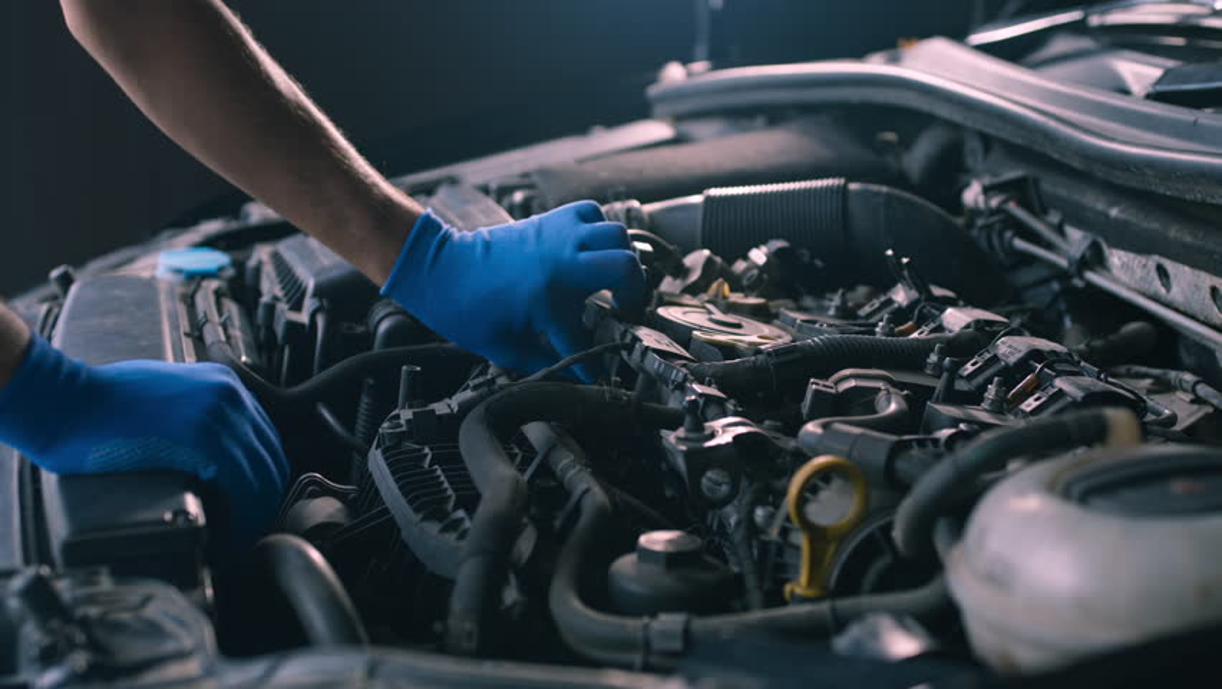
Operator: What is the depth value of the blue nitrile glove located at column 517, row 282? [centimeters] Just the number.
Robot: 82.1
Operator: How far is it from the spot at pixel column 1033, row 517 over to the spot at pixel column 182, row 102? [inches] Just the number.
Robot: 19.3
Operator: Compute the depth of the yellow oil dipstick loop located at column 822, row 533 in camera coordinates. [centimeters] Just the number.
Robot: 59.0
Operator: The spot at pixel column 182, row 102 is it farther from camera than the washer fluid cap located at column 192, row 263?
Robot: No.
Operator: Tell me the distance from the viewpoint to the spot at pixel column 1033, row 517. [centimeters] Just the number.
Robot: 49.4
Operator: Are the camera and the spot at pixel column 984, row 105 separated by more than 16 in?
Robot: Yes.
